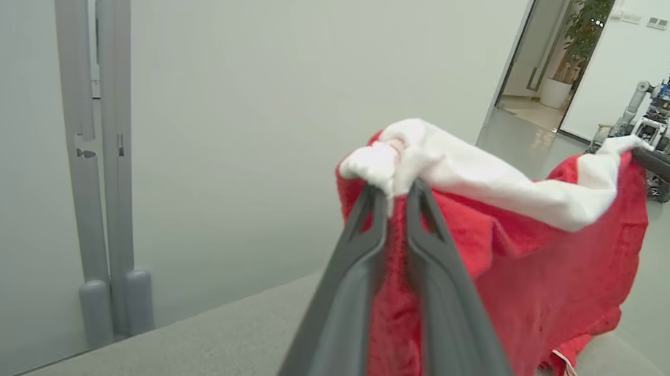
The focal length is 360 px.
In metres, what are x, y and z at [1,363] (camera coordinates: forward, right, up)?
(0.637, -0.545, -0.289)

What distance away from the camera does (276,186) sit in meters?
0.771

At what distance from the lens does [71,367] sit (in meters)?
0.382

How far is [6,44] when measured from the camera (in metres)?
0.448

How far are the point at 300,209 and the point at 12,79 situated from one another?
0.522 m

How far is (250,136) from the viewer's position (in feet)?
2.239

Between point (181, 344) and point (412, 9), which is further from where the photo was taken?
point (412, 9)

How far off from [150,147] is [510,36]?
0.949m

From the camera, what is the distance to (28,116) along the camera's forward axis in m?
0.499

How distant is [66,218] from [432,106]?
79.3 centimetres

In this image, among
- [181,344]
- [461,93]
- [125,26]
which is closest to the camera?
[181,344]

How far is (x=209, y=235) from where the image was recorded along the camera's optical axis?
743 millimetres

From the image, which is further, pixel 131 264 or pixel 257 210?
pixel 257 210

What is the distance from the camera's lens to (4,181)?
52.0 centimetres

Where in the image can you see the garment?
(546, 283)

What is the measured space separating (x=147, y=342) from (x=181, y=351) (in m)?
0.040

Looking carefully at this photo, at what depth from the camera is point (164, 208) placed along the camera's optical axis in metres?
0.663

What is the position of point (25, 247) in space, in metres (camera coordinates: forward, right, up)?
(0.576, -0.455, -0.087)
